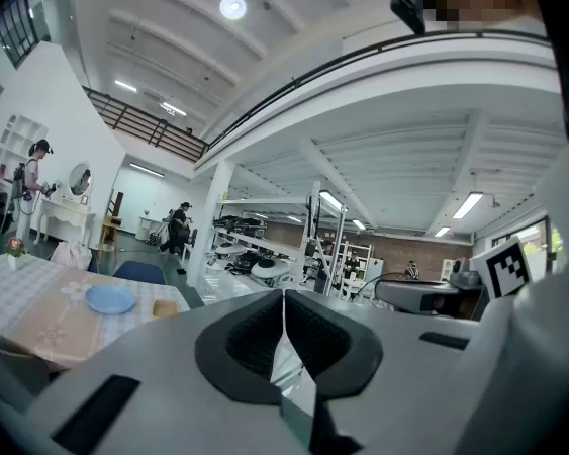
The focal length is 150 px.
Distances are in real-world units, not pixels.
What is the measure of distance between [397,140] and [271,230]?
439.4 cm

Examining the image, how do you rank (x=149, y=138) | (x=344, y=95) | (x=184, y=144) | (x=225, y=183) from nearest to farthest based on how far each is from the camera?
(x=344, y=95)
(x=225, y=183)
(x=149, y=138)
(x=184, y=144)

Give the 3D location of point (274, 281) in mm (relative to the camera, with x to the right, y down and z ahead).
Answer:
(-95, 520, 1425)

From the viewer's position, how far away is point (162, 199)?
4147mm

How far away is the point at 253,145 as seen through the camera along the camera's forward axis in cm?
187.2

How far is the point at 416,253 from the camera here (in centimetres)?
423.2

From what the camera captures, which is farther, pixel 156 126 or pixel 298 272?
pixel 156 126

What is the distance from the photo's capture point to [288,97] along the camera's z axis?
4.506 ft

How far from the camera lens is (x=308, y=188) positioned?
373.1 centimetres

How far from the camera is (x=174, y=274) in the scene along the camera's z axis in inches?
99.34

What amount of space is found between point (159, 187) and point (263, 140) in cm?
447.3

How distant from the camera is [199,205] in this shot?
5.113 m

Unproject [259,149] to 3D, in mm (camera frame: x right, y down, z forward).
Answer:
(-349, -1092, 1948)

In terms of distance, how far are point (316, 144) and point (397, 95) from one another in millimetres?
1268

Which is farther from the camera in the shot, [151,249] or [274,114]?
[151,249]

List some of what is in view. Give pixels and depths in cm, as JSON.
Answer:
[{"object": "container", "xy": [166, 309], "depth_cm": 57.3}]

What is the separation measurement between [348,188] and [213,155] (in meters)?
2.972

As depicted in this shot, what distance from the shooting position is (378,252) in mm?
5015
